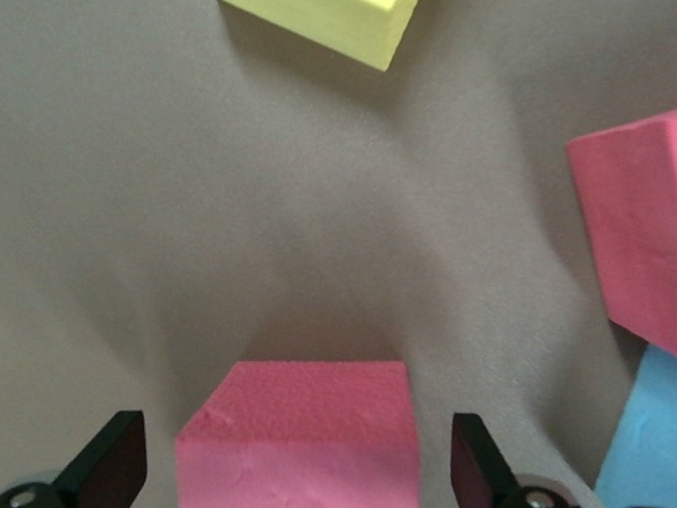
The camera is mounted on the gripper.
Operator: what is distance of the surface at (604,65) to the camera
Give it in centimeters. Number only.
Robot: 16.6
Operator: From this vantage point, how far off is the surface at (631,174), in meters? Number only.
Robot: 0.133
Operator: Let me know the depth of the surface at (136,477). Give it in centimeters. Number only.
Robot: 14.5
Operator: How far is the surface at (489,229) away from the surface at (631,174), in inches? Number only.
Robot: 2.0
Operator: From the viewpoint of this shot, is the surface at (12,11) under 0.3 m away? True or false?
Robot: true
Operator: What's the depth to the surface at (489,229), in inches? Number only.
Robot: 6.9
